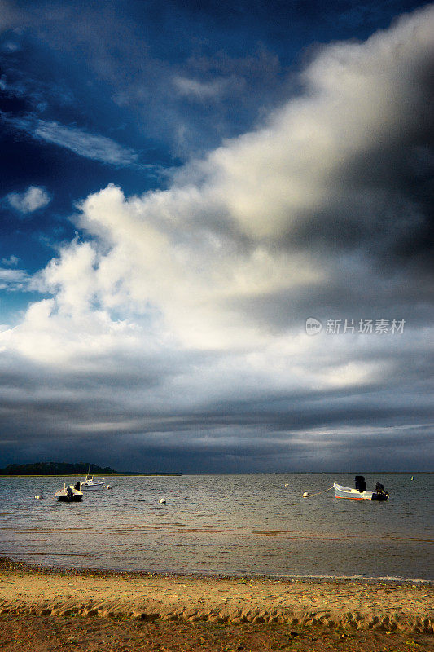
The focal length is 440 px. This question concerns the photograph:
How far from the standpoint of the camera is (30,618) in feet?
41.6

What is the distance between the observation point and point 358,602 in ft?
46.9

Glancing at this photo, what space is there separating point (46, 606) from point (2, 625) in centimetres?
191

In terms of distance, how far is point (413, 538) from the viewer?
3303 cm

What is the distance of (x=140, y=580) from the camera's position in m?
18.6

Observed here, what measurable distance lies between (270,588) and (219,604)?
3.87 meters

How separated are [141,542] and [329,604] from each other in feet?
66.7

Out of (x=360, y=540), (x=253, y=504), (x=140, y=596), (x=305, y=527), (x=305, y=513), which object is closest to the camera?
(x=140, y=596)

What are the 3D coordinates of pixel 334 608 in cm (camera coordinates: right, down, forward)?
(363, 873, 1350)

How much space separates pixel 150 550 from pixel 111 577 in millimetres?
8683

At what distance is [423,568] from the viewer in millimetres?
22031

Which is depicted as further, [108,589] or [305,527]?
[305,527]

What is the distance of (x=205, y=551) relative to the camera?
27.1m

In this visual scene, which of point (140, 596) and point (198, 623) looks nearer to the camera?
point (198, 623)

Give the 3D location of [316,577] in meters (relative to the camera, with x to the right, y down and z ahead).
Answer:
(4.52, 11.42, 19.84)

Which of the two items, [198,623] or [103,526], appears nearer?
[198,623]

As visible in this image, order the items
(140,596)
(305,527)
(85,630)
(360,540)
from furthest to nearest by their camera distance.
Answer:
(305,527) > (360,540) > (140,596) > (85,630)

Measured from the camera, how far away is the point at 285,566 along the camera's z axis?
22.4 meters

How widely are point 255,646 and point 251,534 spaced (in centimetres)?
2617

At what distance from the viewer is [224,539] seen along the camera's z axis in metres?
32.2

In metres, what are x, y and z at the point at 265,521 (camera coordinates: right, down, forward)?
(4.98, 20.20, 45.22)

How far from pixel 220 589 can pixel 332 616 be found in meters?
5.24

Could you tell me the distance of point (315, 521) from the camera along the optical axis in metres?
45.2
